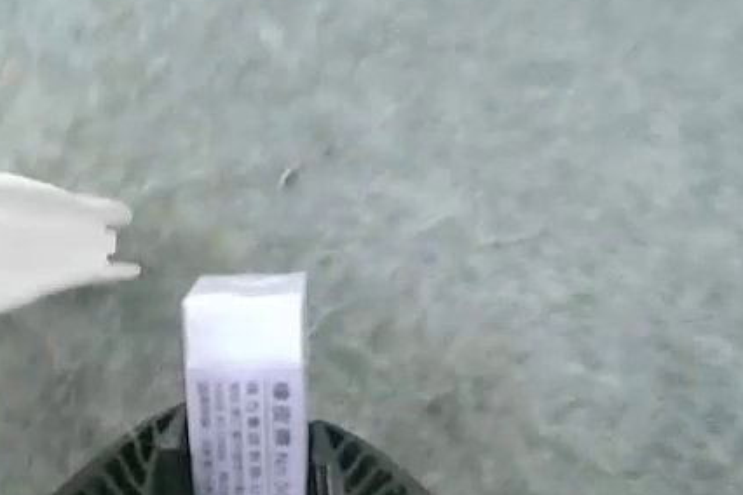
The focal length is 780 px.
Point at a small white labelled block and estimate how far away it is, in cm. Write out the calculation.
Position in the image: (245, 370)
Edges: (194, 487), (306, 485)
Span in pixels = √((306 − 194)² + (487 − 485)²) = 112 px
Real span ≈ 1.7 cm
Distance = focal length × real span ÷ span in pixels = 780 × 1.7 ÷ 112 = 11.8 cm
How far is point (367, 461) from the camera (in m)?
0.117
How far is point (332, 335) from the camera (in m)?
0.248
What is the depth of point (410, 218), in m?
0.271
